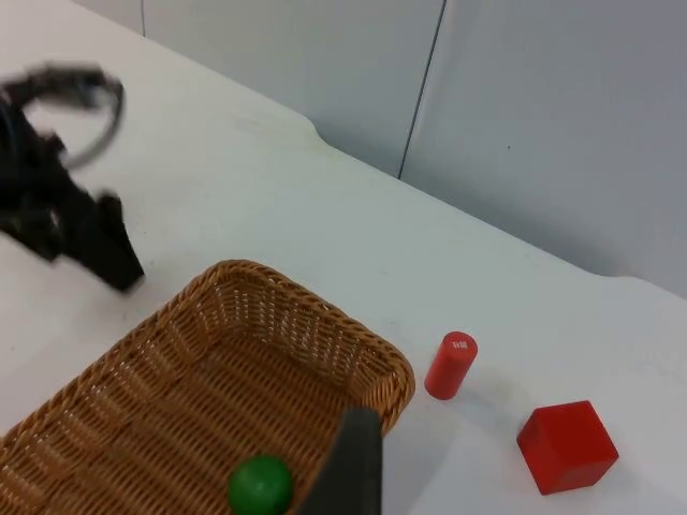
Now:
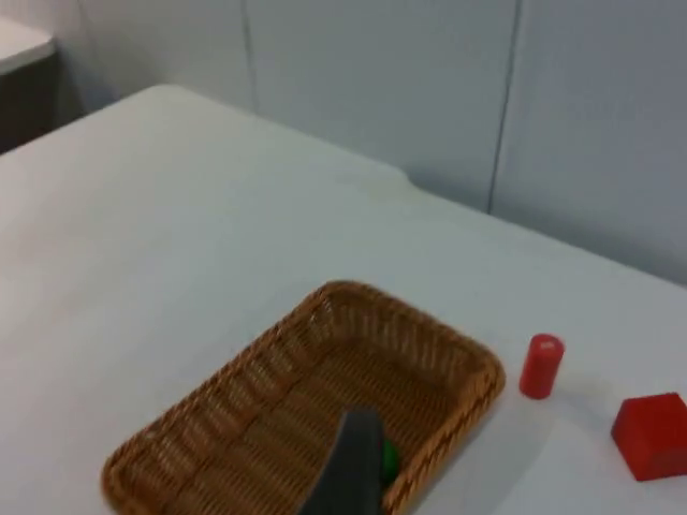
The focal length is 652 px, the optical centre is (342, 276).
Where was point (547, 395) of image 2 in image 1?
[454, 395]
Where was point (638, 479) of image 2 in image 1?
[542, 492]
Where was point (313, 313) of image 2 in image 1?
[200, 300]
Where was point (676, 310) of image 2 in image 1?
[585, 300]
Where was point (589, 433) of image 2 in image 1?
[496, 440]
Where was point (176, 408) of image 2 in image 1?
[21, 426]
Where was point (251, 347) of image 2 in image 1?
[122, 344]
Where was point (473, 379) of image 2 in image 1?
[380, 383]
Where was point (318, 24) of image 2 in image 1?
out of view
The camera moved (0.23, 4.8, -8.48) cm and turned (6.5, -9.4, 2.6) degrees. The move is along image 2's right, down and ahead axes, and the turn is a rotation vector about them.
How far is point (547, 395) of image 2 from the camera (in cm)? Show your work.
Same point in image 1: (454, 395)
Lens distortion: small
Without the rotation = (454, 395) rotated by (-6.5, 9.4, -2.6) degrees = (581, 473)
Disparity in y = 473 - 395 = 78 px
Pixels from centre = 473 - 276 = 197 px
Depth = (focal length * move down - pixels from centre * move ahead) / disparity = (652 * 4.8 - 197 * (-8.48)) / 78 = (3129.6 - (-1670.56)) / 78 = 4800.16 / 78 = 61.5 cm
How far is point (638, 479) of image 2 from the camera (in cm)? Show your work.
Same point in image 1: (542, 492)
Lens distortion: small
Without the rotation = (542, 492) rotated by (-6.5, 9.4, -2.6) degrees = (692, 584)
Disparity in y = 584 - 479 = 105 px
Pixels from centre = 584 - 276 = 308 px
Depth = (focal length * move down - pixels from centre * move ahead) / disparity = (652 * 4.8 - 308 * (-8.48)) / 105 = (3129.6 - (-2611.84)) / 105 = 5741.44 / 105 = 54.7 cm
